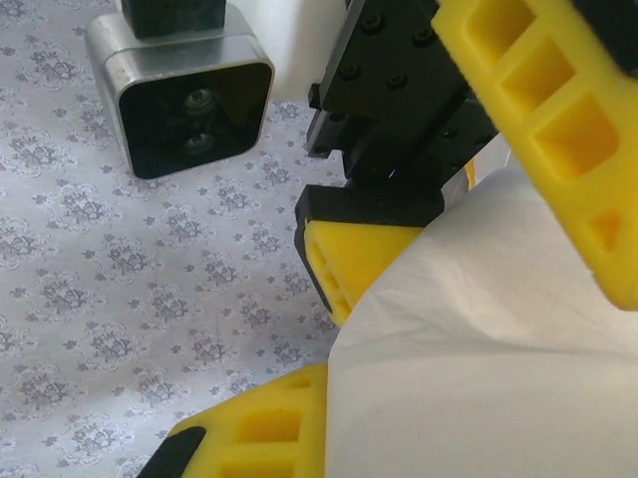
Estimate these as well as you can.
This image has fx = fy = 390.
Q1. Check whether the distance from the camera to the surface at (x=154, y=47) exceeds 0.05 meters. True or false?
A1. True.

